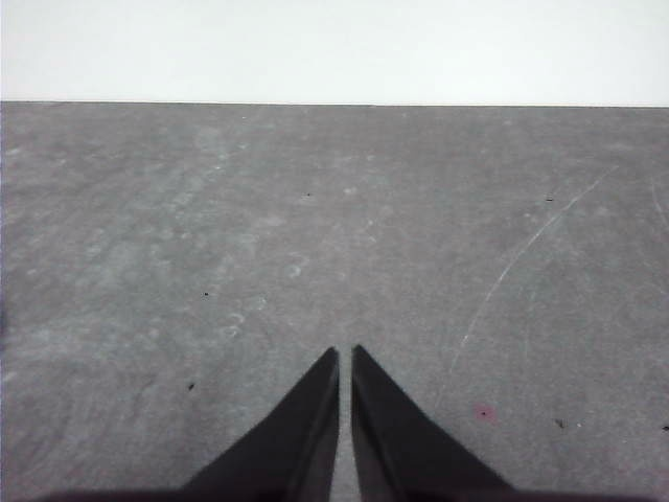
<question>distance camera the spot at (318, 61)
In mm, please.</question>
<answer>663 mm</answer>
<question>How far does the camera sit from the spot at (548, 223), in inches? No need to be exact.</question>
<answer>16 in</answer>
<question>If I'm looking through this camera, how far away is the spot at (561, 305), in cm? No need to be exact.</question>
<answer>32 cm</answer>
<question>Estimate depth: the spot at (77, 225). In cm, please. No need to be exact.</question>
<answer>42 cm</answer>
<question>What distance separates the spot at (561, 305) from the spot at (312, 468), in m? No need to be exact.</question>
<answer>0.28 m</answer>
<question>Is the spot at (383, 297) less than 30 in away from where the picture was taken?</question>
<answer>Yes</answer>
